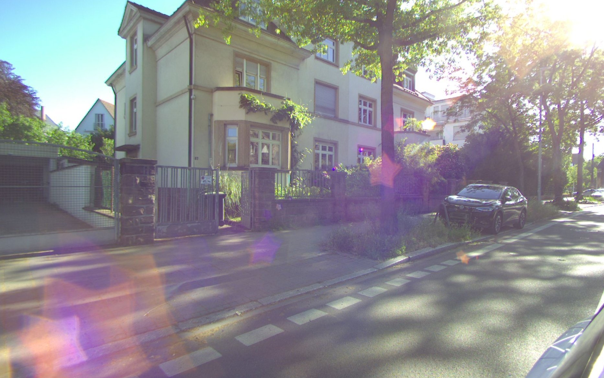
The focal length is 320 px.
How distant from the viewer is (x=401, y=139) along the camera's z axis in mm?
22956

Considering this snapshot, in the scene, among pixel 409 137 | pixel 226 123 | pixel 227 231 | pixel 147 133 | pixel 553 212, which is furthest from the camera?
pixel 409 137

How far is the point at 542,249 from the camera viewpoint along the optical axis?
7.97 metres

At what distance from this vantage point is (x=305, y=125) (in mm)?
17224

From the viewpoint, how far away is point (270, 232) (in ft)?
28.8

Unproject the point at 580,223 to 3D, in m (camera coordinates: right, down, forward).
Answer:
(11.55, 1.38, 13.40)

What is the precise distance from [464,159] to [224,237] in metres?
20.7

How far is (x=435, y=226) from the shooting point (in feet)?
32.4

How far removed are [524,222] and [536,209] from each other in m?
3.75

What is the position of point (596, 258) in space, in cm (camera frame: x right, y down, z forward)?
(629, 142, 691)

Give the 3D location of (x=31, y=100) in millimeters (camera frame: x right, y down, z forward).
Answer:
(-32631, -10291, 38731)

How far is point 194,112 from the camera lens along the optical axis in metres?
13.1

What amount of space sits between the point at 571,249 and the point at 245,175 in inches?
349

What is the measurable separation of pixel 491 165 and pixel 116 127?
2888cm

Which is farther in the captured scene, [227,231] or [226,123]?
[226,123]

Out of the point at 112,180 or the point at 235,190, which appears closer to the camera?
the point at 112,180

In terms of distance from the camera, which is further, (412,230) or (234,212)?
(234,212)

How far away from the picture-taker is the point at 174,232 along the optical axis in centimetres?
776

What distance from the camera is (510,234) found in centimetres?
1041

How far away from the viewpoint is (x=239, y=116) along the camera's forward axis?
43.5 ft

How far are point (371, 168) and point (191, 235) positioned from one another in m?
7.58

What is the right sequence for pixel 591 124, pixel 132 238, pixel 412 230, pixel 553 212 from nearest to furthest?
pixel 132 238, pixel 412 230, pixel 553 212, pixel 591 124

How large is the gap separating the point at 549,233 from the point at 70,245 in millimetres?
13445
